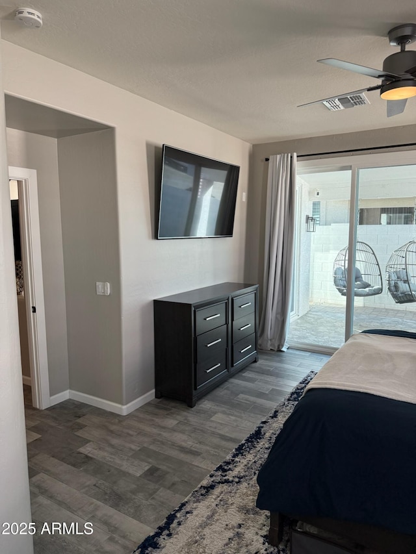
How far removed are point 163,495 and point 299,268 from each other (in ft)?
12.2

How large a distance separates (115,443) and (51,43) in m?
2.73

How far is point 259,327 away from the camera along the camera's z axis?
5188 millimetres

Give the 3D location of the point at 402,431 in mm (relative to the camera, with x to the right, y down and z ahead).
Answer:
(807, 644, 1625)

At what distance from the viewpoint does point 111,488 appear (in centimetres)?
239

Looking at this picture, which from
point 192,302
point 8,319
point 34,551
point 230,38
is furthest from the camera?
point 192,302

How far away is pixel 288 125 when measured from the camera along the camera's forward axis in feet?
13.8

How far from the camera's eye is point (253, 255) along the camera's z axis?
531cm

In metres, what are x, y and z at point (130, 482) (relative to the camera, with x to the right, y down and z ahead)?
(-0.49, 1.29, 2.45)

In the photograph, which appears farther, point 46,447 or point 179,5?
point 46,447

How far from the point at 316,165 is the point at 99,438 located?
3.81 meters

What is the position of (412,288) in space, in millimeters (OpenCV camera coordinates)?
(2304, 132, 4402)

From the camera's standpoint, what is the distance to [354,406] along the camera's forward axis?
5.86 ft

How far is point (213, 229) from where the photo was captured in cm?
434

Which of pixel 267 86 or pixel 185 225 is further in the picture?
pixel 185 225

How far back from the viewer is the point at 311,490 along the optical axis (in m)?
1.73

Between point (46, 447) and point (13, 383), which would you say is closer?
point (13, 383)

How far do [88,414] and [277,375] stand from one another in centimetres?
197

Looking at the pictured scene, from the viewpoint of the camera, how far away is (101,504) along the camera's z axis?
2254 mm

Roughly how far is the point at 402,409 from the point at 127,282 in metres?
2.27

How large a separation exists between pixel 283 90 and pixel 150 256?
1.78 meters

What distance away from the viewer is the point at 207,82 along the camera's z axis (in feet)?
9.84

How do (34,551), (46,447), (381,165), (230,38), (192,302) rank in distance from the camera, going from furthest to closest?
1. (381,165)
2. (192,302)
3. (46,447)
4. (230,38)
5. (34,551)
